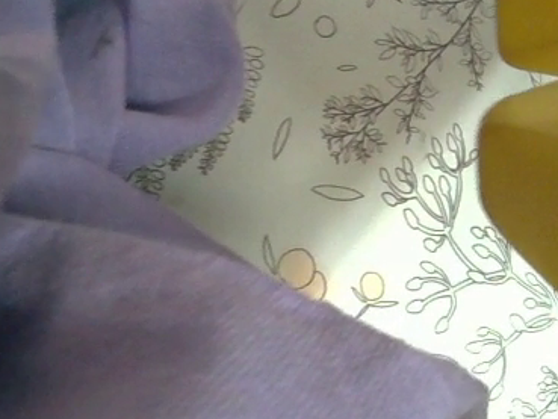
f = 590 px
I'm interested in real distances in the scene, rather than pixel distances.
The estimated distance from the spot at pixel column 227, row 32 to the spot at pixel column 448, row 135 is 3.0 inches.
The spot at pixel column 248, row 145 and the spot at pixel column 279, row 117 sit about 0.4 inches from each other.
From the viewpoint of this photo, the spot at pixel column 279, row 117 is 5.3 inches away.
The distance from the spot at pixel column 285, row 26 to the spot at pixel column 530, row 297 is 3.8 inches.
